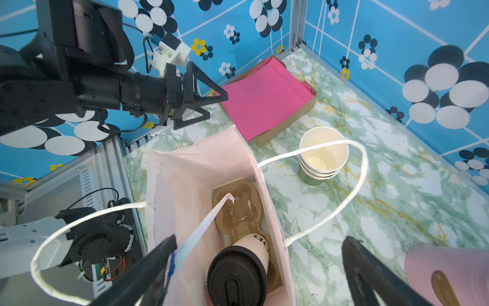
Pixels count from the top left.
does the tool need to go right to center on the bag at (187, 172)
Nope.
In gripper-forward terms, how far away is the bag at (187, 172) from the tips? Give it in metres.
0.175 m.
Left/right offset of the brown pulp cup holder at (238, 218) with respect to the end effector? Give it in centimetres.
Left 3.9 cm.
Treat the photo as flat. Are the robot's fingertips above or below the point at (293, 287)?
Above.
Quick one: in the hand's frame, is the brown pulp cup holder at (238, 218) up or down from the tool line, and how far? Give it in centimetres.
Down 23.5 cm.
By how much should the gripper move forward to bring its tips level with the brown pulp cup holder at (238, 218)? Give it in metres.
0.238 m.
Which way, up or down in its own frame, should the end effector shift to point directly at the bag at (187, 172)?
Down.
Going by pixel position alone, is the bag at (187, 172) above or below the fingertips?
Above.
